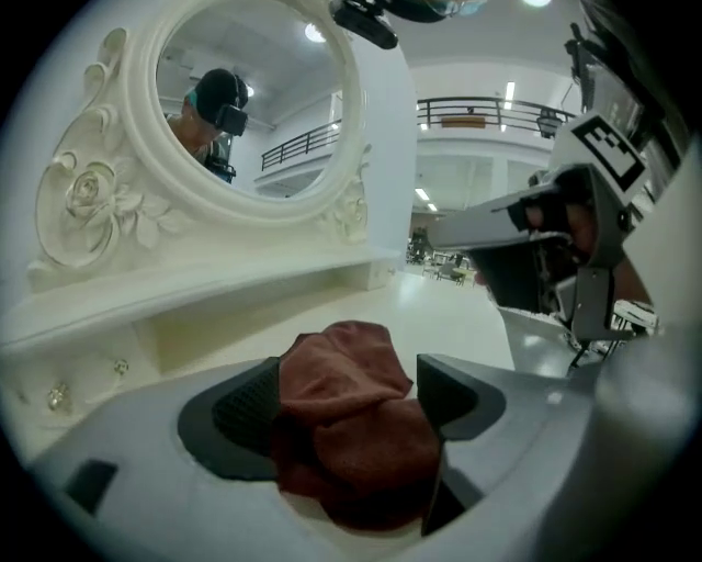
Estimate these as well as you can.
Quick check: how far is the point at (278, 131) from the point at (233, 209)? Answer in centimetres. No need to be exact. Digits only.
662

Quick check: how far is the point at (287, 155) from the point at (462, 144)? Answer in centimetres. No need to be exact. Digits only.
472

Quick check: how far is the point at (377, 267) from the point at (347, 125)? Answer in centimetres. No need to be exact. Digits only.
42

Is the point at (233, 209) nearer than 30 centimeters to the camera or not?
Yes.

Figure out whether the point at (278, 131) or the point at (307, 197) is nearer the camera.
point at (307, 197)

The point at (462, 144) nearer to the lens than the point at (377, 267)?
No.

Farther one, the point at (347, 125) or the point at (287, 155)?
point at (287, 155)

